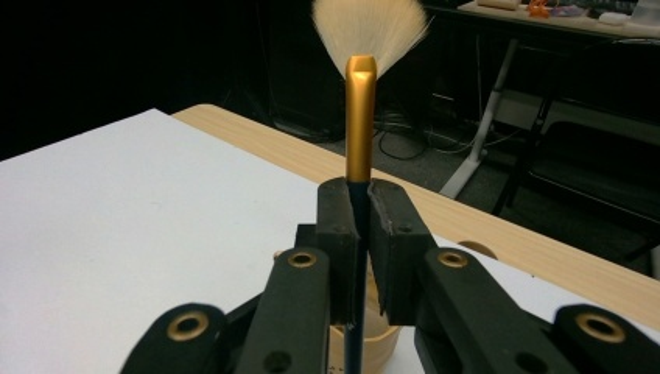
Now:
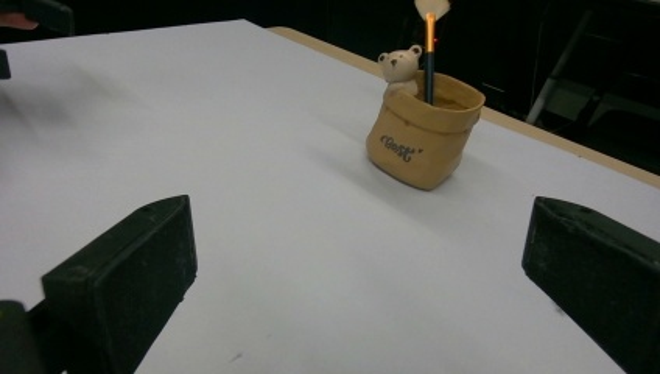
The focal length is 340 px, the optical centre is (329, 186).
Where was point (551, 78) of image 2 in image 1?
[495, 91]
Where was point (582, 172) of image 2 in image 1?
[538, 300]
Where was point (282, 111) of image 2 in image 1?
[185, 270]
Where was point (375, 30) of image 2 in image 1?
[317, 59]
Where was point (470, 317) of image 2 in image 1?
out of view
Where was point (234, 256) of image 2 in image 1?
out of view
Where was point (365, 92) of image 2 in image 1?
[289, 209]
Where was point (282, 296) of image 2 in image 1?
out of view
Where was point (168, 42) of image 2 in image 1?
[53, 167]
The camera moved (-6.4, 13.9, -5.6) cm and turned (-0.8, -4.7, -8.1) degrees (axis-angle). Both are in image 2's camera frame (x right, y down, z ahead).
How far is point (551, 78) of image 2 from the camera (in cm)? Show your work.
In image 1: (495, 91)
Lens distortion: small
Without the rotation = (495, 91) rotated by (0.8, 4.7, 8.1) degrees = (545, 109)
Shift in y = 109 - 78 = 31 px
Pixels from centre = 109 - 186 = -77 px
Depth = (focal length * move down - pixels from centre * move ahead) / shift = (340 * 13.9 - (-77) * (-5.6)) / 31 = (4726 - 431.2) / 31 = 4294.8 / 31 = 138.5 cm
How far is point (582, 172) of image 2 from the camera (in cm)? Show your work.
In image 1: (538, 300)
Lens distortion: small
Without the rotation = (538, 300) rotated by (0.8, 4.7, 8.1) degrees = (558, 332)
Shift in y = 332 - 172 = 160 px
Pixels from centre = 332 - 186 = 146 px
Depth = (focal length * move down - pixels from centre * move ahead) / shift = (340 * 13.9 - 146 * (-5.6)) / 160 = (4726 - (-817.6)) / 160 = 5543.6 / 160 = 34.6 cm
